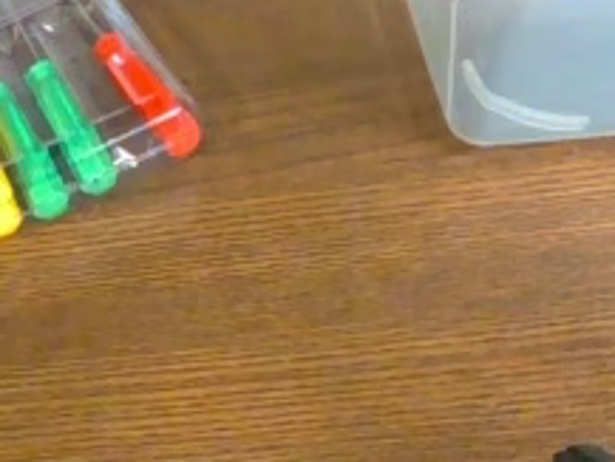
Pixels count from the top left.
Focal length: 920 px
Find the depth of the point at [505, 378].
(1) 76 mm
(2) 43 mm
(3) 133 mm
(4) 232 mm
(4)
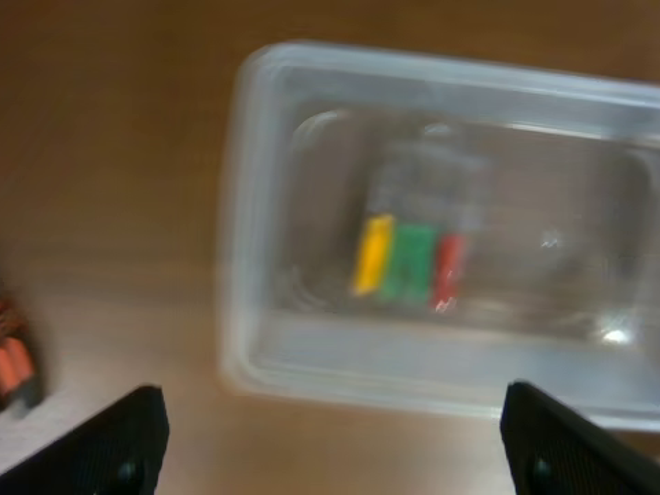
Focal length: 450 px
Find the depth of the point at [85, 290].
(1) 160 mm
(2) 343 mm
(2)
